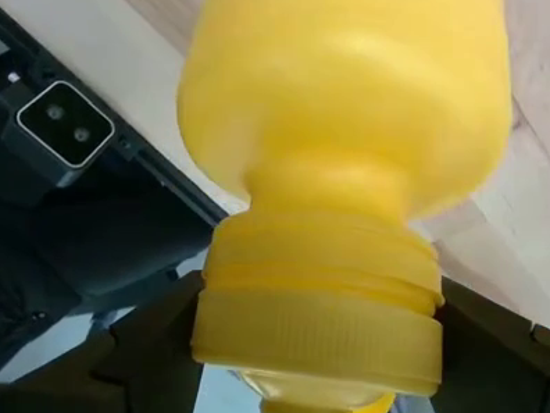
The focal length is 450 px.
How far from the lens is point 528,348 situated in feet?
0.217

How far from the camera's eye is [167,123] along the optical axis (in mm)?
279

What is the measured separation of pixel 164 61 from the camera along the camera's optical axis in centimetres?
25.1

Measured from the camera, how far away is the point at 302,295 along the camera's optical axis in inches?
2.84

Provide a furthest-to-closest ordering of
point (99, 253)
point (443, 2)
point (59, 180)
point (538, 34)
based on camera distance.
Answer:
point (99, 253) → point (59, 180) → point (538, 34) → point (443, 2)

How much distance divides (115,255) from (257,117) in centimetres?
69.1

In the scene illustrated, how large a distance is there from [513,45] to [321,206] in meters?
0.162

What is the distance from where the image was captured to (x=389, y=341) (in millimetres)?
72

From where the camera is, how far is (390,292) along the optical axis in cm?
7.6

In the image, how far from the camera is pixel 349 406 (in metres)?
0.076

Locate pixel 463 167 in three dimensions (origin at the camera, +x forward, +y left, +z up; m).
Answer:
(0.096, -0.040, 0.008)

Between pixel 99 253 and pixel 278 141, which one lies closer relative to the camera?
pixel 278 141

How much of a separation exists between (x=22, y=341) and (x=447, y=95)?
83.3cm

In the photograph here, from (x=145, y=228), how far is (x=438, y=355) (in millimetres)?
696

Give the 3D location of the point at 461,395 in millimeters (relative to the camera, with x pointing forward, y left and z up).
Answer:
(79, -33, -33)

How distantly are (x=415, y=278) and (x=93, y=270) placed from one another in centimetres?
72.8

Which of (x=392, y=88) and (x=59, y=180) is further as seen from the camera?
(x=59, y=180)

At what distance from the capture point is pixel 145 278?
82.9 cm

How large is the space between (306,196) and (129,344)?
40mm

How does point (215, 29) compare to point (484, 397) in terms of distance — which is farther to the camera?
point (215, 29)

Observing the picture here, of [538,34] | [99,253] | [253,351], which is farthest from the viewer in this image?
[99,253]

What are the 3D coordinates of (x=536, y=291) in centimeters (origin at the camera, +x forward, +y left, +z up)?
(28.5, -16.6, -5.4)

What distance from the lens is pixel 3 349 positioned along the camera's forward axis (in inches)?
27.96
